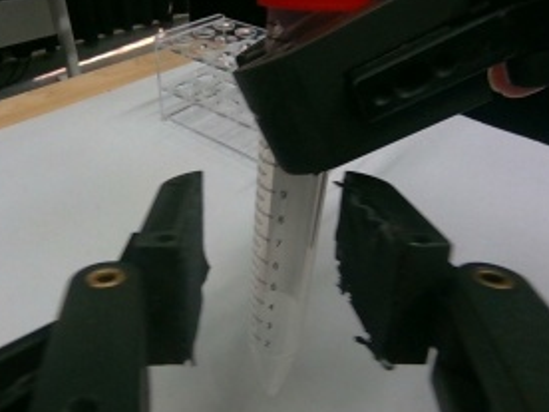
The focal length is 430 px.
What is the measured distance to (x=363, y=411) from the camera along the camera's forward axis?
194 mm

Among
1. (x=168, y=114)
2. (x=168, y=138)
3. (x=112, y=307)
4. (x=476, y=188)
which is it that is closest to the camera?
(x=112, y=307)

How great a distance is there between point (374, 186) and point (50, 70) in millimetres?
2117

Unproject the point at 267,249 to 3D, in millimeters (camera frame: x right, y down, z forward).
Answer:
(-2, 11, 107)

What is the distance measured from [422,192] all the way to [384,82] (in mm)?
257

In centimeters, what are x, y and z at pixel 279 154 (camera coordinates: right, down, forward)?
(0.1, -1.0, 8.5)

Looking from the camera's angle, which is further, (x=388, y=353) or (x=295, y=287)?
(x=295, y=287)

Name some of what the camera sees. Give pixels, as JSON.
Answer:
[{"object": "clear tube", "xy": [287, 273]}]

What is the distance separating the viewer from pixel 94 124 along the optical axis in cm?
36.1

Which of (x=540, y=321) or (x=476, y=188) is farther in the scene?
(x=476, y=188)

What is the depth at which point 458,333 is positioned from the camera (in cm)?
6.9

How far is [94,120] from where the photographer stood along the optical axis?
365mm

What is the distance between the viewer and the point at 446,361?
7.4 centimetres

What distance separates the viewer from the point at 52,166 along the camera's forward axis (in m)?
0.31

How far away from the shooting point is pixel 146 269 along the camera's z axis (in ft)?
0.25

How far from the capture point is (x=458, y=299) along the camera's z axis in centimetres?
7.1

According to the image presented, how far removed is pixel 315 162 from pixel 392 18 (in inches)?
1.10

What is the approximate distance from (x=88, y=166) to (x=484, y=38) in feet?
0.98
